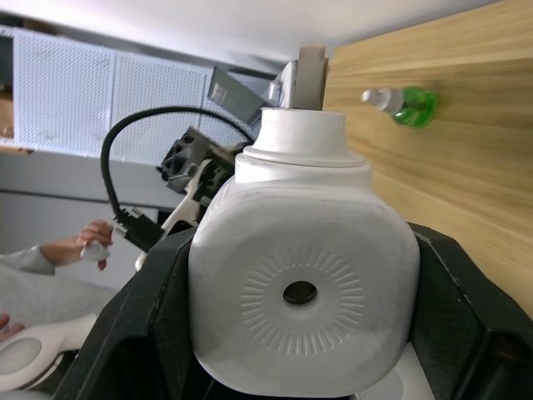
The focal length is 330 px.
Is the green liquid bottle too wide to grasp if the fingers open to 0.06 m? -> No.
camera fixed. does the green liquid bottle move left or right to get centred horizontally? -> left
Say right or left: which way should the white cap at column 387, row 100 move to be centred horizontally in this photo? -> left
